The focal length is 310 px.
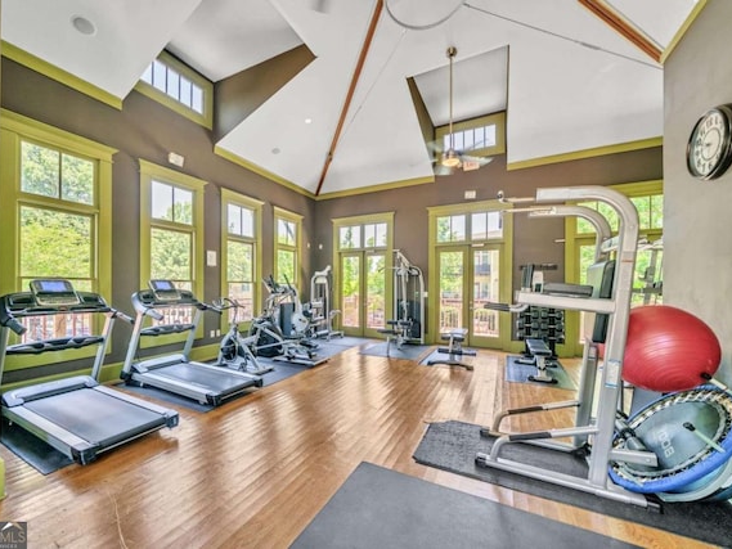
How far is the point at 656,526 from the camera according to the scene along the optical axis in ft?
6.00

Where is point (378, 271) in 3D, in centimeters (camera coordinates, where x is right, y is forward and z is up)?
(30, 769, 6)

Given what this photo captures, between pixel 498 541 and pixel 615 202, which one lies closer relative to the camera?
pixel 498 541

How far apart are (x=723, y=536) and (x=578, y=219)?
5086 mm

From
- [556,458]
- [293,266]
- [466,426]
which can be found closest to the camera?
[556,458]

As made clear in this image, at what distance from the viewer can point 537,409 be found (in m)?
2.51

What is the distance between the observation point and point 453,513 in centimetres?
187

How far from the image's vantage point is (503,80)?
5732 mm

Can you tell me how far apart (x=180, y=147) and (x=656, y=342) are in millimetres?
6254

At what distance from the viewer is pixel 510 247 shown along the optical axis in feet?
20.8

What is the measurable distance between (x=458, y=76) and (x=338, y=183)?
3.57 meters

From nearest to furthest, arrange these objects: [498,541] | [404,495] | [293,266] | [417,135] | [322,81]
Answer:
[498,541] < [404,495] < [322,81] < [417,135] < [293,266]

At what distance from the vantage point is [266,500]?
1948 millimetres

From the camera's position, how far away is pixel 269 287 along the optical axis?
5431 mm

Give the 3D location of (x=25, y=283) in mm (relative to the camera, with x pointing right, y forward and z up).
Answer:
(-3834, 3375, -104)

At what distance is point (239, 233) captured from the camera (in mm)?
6267

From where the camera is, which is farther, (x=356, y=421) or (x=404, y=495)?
(x=356, y=421)

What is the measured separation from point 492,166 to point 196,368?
6539 millimetres

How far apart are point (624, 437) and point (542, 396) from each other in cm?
152

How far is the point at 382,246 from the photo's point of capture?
7.67 meters

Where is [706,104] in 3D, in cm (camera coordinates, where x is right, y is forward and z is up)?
(273, 259, 136)

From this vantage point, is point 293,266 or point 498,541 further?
point 293,266

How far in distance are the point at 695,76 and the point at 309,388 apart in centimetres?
489
